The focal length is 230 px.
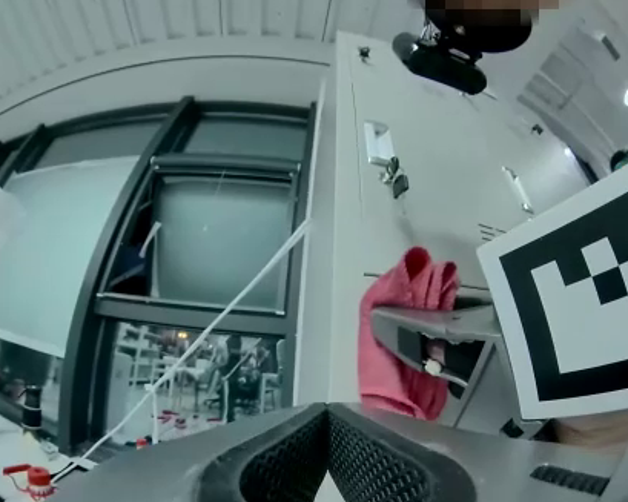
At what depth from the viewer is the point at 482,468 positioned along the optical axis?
0.039 m

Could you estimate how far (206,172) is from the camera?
4.024 feet

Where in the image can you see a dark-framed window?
[224, 244]

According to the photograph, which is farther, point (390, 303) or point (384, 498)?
point (390, 303)

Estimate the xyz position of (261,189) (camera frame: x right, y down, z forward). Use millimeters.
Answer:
(-303, -363, 1342)

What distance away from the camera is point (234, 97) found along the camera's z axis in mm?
1588

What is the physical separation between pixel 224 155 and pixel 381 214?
123.6 centimetres

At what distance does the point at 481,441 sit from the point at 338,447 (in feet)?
0.195

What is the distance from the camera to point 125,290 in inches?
38.05

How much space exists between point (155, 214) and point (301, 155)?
1.013m

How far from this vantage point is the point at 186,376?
956mm

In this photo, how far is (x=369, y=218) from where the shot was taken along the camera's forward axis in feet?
0.828

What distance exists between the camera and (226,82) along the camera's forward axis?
1.491 meters

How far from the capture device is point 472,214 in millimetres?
289

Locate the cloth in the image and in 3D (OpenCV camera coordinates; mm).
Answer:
[386, 372], at (55, 90, 154)

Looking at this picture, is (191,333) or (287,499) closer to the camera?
(287,499)

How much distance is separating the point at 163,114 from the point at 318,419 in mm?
2267

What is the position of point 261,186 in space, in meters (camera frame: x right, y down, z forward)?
(-0.304, -0.382, 1.345)

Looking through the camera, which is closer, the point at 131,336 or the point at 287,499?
the point at 287,499
